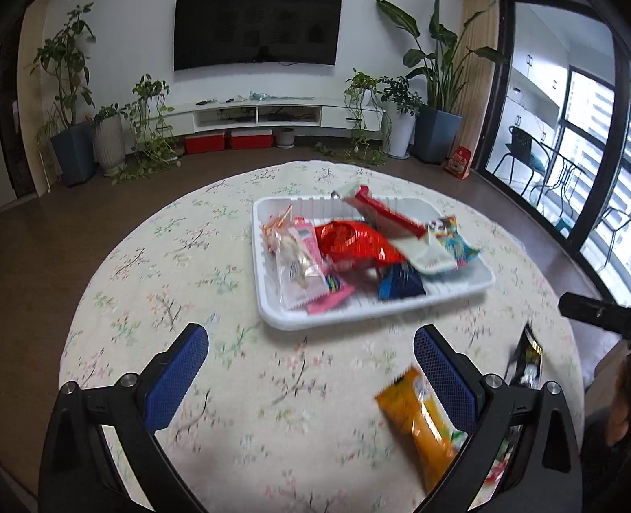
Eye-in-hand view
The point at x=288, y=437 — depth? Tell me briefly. 5.3 inches, roughly.
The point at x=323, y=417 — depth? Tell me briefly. 5.9 inches, roughly.
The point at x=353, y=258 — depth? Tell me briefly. 8.6 inches, roughly.
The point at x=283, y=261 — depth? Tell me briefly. 9.3 inches, roughly.
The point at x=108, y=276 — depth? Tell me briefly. 8.4 inches, roughly.
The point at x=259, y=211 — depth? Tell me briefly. 11.5 inches, roughly.
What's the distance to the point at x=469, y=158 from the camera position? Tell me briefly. It's 71.9 inches away.
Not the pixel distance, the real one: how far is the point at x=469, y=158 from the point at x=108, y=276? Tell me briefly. It comes to 96.4 inches.
